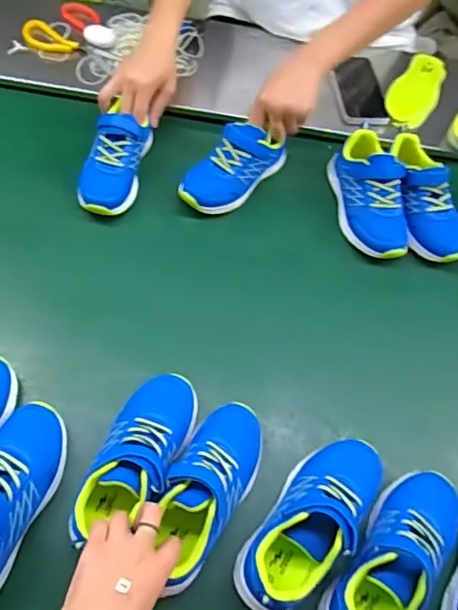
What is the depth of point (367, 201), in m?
0.703
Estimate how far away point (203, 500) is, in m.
0.498
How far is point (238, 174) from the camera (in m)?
0.723
